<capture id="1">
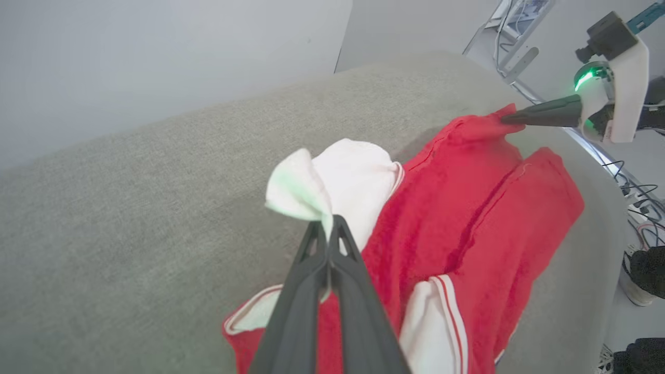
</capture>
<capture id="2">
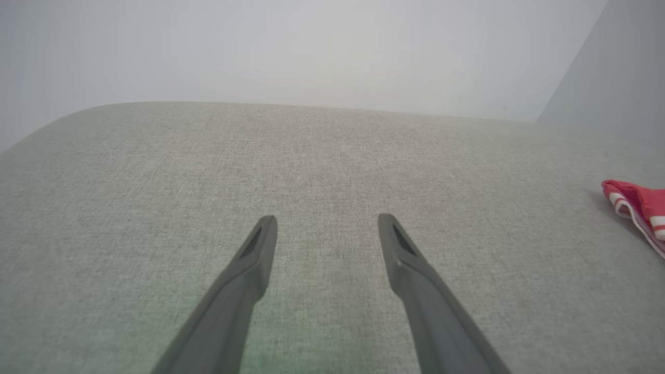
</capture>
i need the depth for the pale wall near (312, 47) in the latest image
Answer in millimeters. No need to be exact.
about 473 mm

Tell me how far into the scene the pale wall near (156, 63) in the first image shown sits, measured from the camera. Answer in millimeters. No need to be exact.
about 351 mm

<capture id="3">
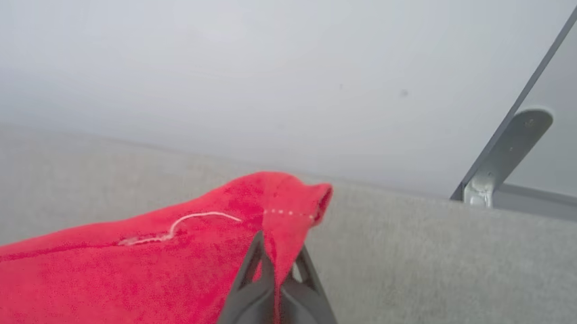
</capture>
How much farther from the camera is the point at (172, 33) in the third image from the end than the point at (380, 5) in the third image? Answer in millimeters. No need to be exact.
54 mm

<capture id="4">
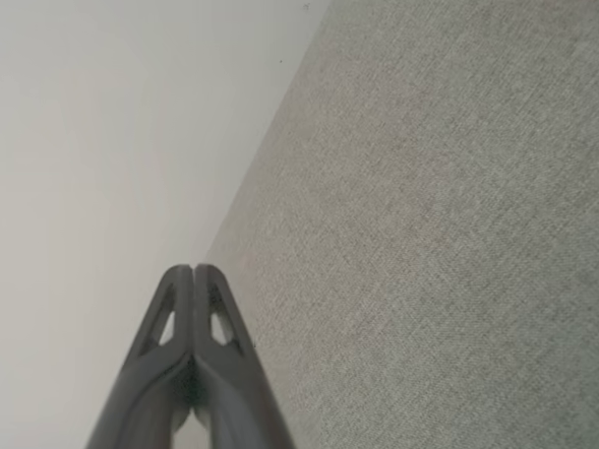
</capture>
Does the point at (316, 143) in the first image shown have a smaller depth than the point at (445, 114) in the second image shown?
yes

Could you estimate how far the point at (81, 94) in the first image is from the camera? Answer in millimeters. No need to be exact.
about 321 mm

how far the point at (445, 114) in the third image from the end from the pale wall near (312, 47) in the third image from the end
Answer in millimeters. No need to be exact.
about 329 mm

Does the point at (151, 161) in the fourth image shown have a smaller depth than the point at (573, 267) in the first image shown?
no

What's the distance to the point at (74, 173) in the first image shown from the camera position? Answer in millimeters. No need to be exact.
about 223 mm

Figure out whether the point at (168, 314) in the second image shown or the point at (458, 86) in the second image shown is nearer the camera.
the point at (168, 314) in the second image shown

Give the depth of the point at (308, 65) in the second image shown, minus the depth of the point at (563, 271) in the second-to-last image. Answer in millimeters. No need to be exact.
283 mm

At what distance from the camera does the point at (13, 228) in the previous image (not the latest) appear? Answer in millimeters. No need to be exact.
about 229 mm

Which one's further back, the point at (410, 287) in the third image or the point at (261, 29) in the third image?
the point at (261, 29) in the third image

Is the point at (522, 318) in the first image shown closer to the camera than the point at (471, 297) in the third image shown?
no

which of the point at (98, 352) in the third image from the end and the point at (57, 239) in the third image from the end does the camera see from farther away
the point at (57, 239) in the third image from the end

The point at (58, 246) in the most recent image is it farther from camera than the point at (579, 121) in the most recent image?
yes

